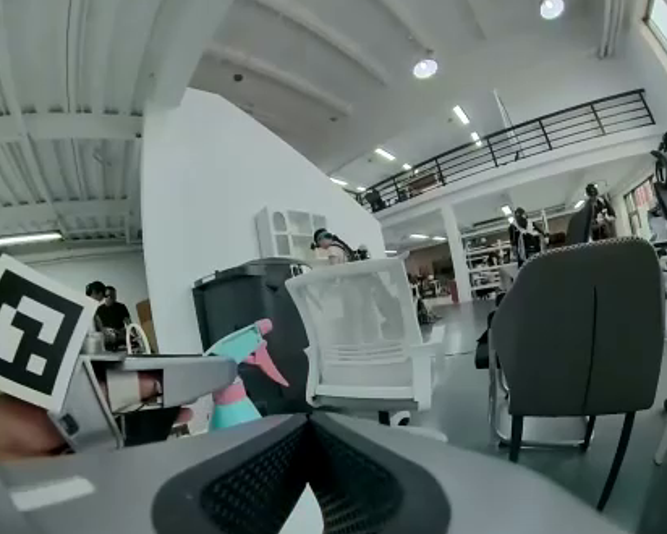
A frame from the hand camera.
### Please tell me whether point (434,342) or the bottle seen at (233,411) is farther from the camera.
point (434,342)

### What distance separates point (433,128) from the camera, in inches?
235.7

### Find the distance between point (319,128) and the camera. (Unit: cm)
668.1

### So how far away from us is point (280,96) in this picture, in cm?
519.3

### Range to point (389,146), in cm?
670.2

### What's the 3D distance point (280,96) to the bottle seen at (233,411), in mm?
6631

